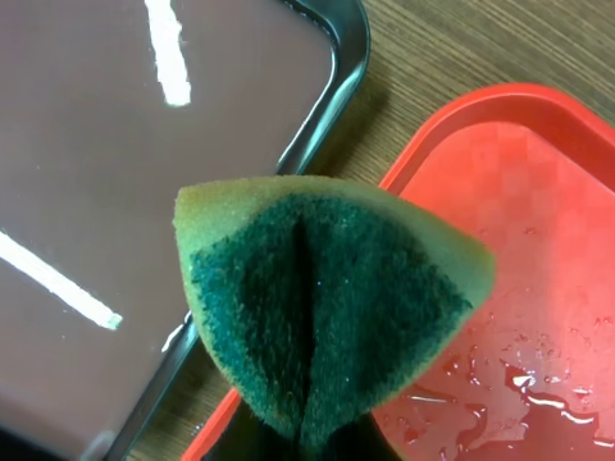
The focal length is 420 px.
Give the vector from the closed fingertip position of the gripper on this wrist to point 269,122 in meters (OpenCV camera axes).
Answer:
(-0.015, -0.081, 0.088)

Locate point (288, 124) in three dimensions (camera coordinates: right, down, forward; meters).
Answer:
(-0.008, -0.046, 0.183)

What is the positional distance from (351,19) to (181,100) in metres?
0.080

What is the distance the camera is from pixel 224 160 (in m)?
0.187

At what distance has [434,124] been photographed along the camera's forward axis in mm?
170

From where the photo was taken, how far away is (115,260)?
0.647 ft

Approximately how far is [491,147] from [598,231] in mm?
66

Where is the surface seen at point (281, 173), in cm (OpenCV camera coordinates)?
(-1.2, -2.5, 18.6)

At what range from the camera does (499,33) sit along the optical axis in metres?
0.179

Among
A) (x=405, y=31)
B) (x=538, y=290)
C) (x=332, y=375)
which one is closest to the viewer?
(x=332, y=375)

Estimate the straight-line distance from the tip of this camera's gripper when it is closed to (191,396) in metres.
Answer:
0.144

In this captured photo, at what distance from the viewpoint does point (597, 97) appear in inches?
7.24

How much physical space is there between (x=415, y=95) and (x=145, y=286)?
0.154 meters

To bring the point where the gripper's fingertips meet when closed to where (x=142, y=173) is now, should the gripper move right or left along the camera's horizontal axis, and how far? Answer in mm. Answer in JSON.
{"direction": "left", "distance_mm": 73}

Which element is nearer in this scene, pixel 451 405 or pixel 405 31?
pixel 405 31

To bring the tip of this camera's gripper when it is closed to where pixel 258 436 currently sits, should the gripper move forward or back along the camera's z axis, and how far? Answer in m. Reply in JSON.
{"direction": "back", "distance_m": 0.034}

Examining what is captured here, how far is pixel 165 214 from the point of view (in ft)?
0.630

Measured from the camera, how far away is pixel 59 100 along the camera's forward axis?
0.181m

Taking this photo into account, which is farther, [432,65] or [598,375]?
[598,375]

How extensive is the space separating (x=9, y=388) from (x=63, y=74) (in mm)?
160

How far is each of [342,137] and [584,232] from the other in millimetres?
122

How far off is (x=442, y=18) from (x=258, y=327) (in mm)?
165

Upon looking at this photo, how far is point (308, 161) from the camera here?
7.06 inches

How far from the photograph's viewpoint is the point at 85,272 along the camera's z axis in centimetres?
19.8

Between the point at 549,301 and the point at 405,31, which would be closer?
the point at 405,31

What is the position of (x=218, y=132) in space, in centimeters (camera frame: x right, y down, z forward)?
(-3.9, -4.3, 18.4)

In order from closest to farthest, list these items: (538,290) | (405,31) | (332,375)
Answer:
(332,375), (405,31), (538,290)
